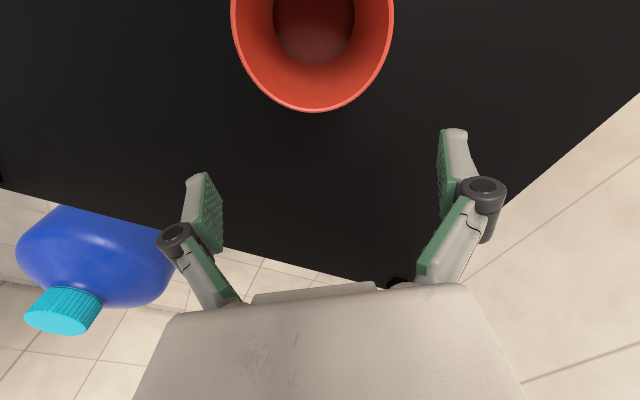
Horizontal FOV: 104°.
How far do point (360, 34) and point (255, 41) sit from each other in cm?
6.6

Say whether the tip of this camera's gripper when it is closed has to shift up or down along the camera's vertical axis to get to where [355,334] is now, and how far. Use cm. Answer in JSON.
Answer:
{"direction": "down", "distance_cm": 4.8}

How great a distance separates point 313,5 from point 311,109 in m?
0.091

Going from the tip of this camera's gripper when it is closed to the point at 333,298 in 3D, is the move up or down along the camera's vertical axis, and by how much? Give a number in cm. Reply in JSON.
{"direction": "down", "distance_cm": 4.4}

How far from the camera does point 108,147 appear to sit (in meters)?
0.241

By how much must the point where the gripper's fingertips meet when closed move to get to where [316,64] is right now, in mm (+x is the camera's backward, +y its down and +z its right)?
(-34, -83, -3)

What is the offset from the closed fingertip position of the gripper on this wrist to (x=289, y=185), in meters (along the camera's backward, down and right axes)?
(-0.115, 0.004, -0.034)

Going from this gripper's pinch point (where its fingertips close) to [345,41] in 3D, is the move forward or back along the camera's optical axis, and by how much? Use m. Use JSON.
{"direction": "forward", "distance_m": 0.025}

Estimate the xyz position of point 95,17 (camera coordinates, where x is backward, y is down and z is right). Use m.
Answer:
(-0.178, -0.129, -0.158)

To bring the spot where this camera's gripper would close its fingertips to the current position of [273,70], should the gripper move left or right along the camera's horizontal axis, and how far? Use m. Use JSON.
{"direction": "left", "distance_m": 0.028}

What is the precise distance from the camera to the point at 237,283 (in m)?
1.389

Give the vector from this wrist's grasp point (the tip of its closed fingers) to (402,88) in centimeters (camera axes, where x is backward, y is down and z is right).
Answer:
(-5.4, -7.3, 6.8)

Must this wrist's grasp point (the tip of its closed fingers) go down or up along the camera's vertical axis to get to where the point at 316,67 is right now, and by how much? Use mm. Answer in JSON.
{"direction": "up", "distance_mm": 77}

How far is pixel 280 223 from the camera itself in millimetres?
308

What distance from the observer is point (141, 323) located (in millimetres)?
1459

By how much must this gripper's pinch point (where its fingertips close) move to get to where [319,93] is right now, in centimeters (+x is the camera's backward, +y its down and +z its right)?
(1.0, -4.2, -0.1)

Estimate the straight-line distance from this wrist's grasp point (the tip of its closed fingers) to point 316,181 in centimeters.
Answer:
11.3

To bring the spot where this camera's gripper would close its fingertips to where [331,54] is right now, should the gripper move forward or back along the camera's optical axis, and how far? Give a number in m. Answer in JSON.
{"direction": "forward", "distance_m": 0.030}

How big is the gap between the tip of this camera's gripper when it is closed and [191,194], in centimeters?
7.5

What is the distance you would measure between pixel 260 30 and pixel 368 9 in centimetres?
6.1
